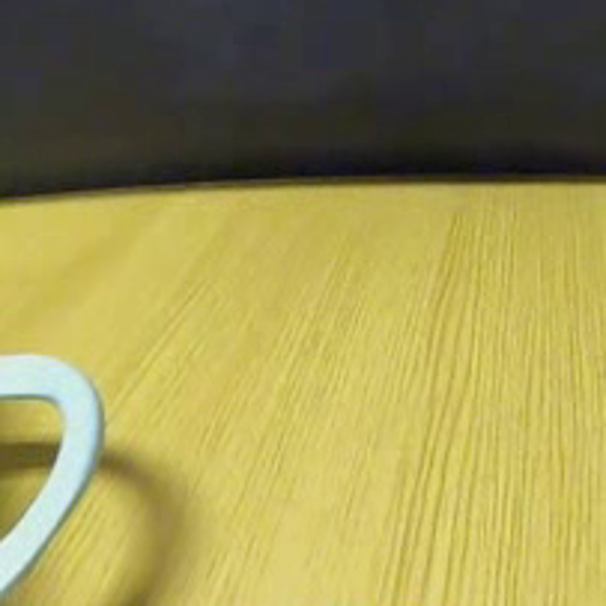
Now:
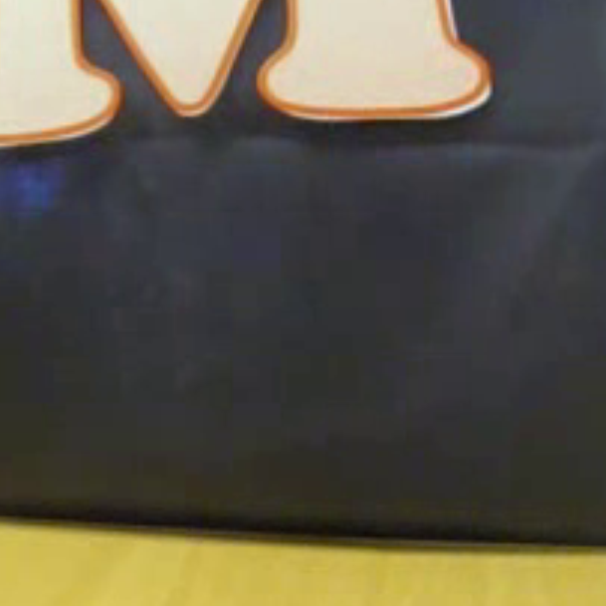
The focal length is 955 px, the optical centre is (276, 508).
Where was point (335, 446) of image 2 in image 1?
[398, 72]
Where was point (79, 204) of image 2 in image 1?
out of view
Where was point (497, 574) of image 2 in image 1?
[604, 208]
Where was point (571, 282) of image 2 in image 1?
out of view
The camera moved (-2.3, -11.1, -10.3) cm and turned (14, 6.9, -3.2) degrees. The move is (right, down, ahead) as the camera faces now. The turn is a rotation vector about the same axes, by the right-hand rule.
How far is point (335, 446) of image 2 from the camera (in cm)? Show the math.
Match in image 1: (398, 72)
Lens distortion: too large to triangulate
Estimated depth ≈ 69.4 cm
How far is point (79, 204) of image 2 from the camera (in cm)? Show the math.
Match in image 1: out of view, so can't triangulate
Estimated depth ≈ 64.2 cm
